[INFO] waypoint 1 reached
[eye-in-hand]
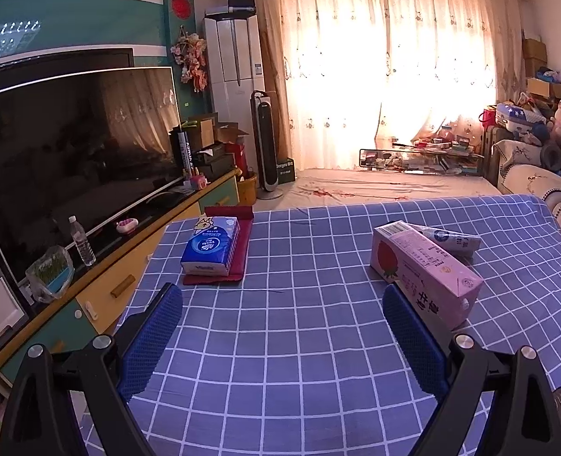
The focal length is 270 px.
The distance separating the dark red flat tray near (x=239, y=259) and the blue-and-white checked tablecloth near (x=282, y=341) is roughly 0.12 m.
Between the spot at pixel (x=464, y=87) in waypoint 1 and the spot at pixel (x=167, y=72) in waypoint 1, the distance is 2.69 m.
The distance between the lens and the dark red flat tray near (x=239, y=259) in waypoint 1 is 0.30 m.
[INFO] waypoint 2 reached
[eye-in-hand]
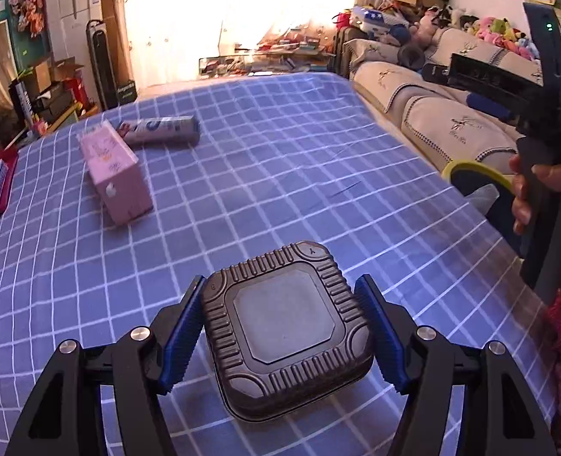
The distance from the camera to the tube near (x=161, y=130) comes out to 0.25 m.
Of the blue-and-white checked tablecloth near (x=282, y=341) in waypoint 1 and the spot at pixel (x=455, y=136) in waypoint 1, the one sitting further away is the spot at pixel (x=455, y=136) in waypoint 1.
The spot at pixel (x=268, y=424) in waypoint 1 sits 0.14 m from the camera.
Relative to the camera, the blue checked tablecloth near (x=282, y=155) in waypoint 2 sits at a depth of 0.26 m.
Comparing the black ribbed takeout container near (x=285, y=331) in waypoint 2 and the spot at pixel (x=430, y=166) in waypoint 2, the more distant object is the spot at pixel (x=430, y=166) in waypoint 2.
